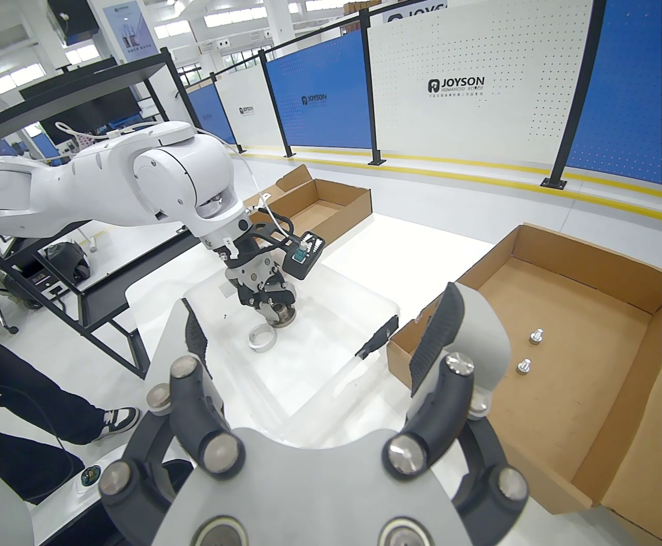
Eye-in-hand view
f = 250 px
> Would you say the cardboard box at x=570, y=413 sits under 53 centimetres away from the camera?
Yes.
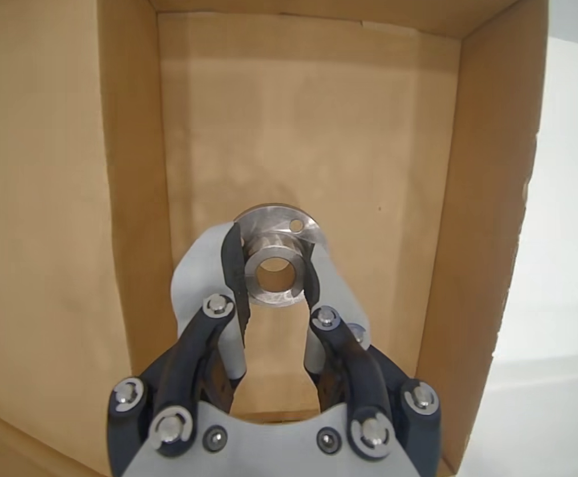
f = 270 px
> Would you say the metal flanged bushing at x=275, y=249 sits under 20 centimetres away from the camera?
Yes.
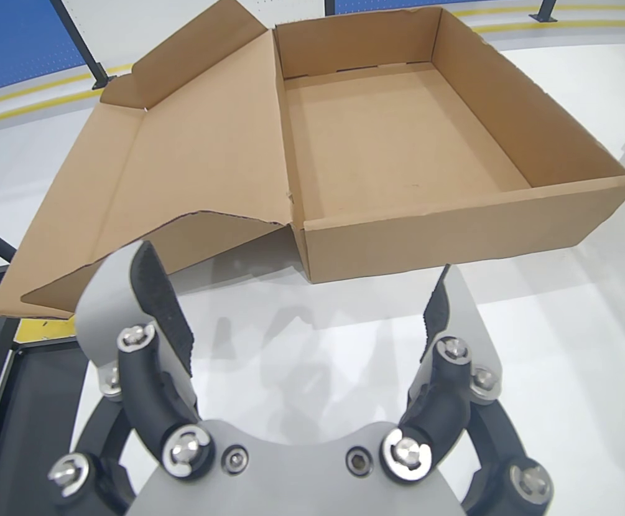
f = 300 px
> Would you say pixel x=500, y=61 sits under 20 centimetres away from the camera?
No.
